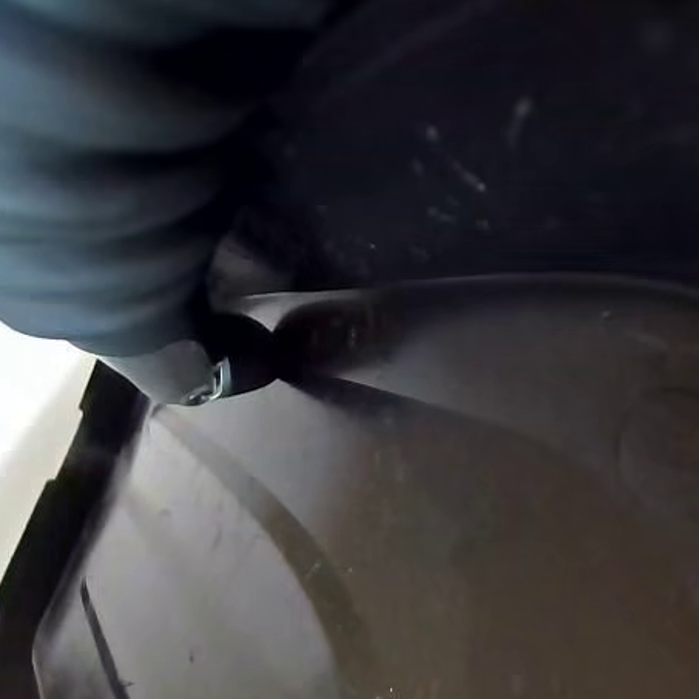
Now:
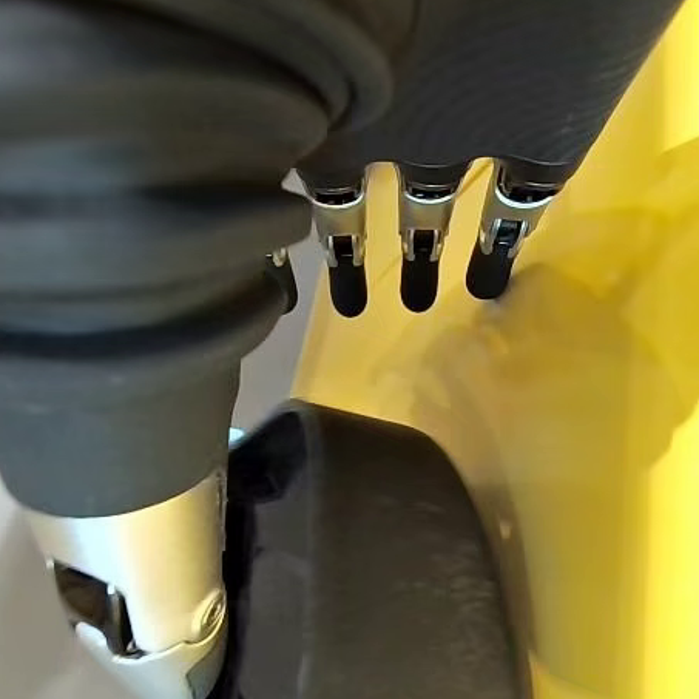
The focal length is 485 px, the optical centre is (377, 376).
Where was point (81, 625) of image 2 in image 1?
moved
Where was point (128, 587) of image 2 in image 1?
moved
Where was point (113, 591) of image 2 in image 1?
moved
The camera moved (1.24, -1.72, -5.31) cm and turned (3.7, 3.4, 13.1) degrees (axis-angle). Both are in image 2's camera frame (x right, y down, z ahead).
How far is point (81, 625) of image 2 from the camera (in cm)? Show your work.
Same point in image 1: it moved, so can't triangulate
Depth by eye ≈ 7.7 cm
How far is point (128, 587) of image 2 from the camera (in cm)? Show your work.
Same point in image 1: it moved, so can't triangulate
Depth by eye ≈ 7.5 cm
